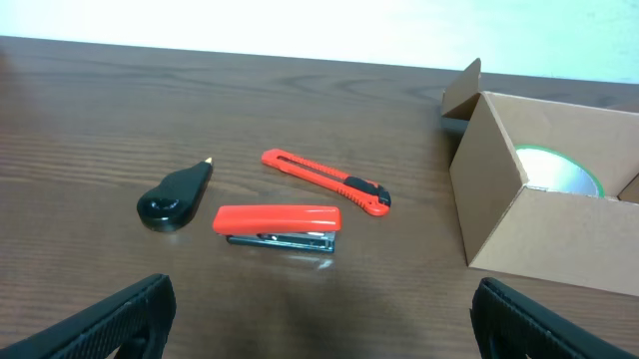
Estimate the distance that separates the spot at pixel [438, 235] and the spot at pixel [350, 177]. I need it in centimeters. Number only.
10.1

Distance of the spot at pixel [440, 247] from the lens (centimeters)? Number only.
29.1

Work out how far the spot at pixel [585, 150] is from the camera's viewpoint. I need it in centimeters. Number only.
33.4

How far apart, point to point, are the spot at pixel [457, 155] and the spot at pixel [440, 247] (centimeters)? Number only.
11.3

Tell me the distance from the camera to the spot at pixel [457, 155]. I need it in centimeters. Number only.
35.0

